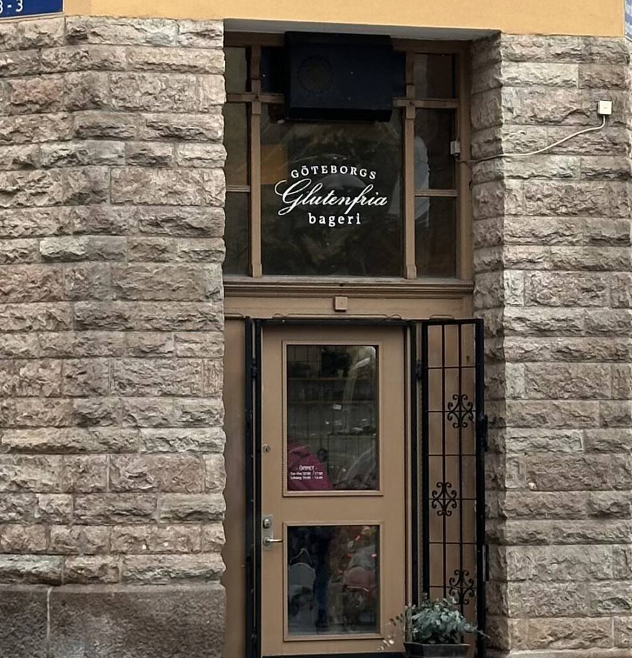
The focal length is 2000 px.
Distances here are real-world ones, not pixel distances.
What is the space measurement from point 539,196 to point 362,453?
6.63ft

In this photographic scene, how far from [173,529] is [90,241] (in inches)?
71.4

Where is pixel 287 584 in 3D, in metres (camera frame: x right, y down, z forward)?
(-0.18, 1.63, 12.78)

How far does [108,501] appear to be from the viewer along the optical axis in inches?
475

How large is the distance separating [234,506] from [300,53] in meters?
2.93

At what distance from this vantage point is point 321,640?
1282 centimetres

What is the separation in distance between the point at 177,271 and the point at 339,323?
1.31m

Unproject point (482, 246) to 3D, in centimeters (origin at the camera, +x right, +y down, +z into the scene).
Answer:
(109, -54, 1311)

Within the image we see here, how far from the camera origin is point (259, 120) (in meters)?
12.9

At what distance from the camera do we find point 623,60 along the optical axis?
13100mm

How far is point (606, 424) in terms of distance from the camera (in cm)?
1292

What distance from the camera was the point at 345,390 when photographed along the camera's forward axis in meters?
13.1

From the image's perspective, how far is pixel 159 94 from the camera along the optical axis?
12.3 meters

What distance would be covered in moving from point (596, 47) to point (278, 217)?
236 cm

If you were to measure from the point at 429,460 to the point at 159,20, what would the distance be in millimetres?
3334

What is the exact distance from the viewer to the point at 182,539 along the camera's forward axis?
12.1m

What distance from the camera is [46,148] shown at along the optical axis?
1225 centimetres

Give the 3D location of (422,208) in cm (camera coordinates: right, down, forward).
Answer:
(71, -80, 1331)
